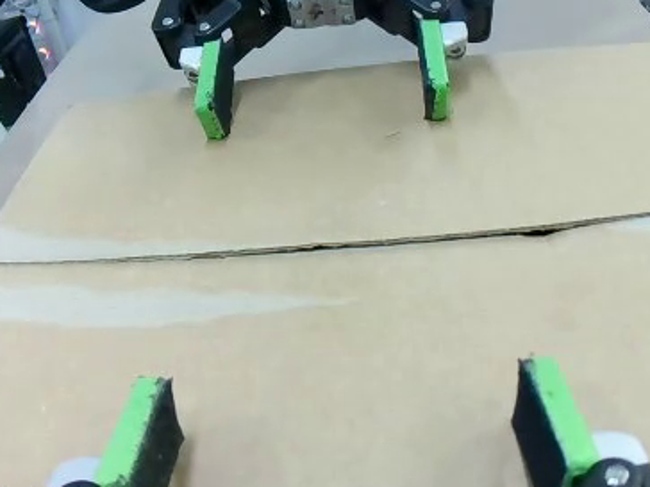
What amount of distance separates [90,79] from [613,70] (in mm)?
474

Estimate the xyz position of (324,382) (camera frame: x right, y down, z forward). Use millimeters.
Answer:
(0, 37, 171)

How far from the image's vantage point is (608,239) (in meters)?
0.193

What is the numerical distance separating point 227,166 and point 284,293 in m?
0.074

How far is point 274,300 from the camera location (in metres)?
0.196

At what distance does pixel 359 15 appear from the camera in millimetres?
285

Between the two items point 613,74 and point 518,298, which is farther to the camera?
point 613,74

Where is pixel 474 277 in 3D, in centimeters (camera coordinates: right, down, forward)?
(4.5, 1.0, 19.2)

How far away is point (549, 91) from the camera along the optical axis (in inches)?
10.15

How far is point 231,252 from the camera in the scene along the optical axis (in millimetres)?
215

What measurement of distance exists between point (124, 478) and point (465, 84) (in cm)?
22.1

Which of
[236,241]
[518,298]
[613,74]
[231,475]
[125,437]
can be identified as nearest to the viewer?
[125,437]

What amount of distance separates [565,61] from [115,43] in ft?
1.640

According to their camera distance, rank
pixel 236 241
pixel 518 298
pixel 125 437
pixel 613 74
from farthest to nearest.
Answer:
pixel 613 74
pixel 236 241
pixel 518 298
pixel 125 437

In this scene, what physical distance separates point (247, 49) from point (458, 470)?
21.2cm

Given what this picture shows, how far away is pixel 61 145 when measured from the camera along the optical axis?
28.3 cm

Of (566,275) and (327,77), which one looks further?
(327,77)

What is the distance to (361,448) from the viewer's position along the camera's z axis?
0.155 m

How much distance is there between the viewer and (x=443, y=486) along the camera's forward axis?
0.142m

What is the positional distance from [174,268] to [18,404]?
0.069 m

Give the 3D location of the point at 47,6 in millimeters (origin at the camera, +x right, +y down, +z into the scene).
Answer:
(-970, -816, 2006)

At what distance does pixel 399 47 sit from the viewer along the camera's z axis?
1.725ft

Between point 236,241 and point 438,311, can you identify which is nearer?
point 438,311
